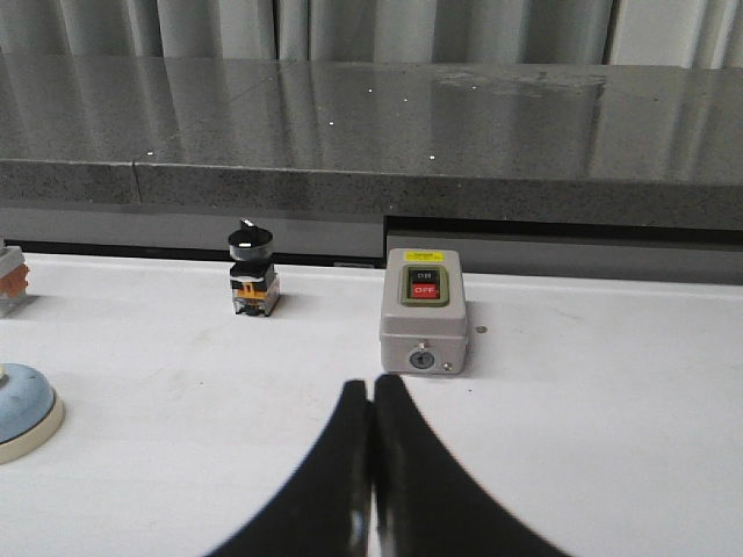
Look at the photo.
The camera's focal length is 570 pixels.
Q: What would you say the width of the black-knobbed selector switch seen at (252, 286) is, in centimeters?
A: 3.4 centimeters
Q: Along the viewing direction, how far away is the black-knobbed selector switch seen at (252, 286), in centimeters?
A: 45.1 centimeters
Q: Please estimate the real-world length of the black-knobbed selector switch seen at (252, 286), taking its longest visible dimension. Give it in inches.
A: 3.1 inches
